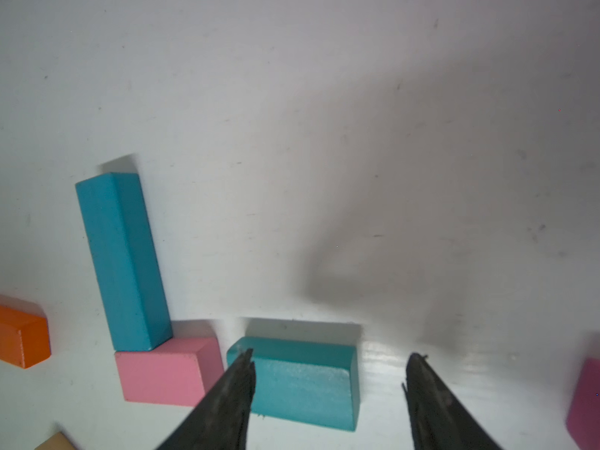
Determine whether the spot at pixel (597, 112) or the spot at pixel (76, 19) is closer to the camera. Tell me briefly.
Answer:
Closer: the spot at pixel (597, 112)
Determine whether the spot at pixel (402, 105) or the spot at pixel (165, 275) is closer to the camera. Tell me briefly.
Answer:
Closer: the spot at pixel (402, 105)
In the actual world, the spot at pixel (545, 321) is how far from the spot at pixel (344, 163)? Round it. Tell me briefly.
Answer:
Best guess: 9 centimetres.
Depth to the spot at pixel (248, 165), please. Round it. Tell me briefly.
Answer:
Close to 12 centimetres.
